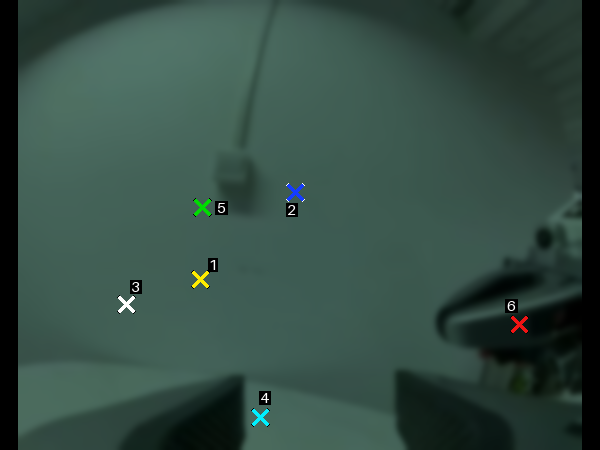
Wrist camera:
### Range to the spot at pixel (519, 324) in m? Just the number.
0.074

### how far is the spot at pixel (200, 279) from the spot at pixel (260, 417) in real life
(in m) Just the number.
0.387

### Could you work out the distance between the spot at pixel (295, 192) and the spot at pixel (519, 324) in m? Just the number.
0.560

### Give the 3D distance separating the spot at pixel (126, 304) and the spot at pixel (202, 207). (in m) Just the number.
0.377

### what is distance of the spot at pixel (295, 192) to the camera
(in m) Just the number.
0.598

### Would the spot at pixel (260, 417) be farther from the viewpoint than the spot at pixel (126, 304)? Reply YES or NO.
NO

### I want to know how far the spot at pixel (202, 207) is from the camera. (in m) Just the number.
0.580

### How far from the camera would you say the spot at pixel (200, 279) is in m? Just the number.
0.552

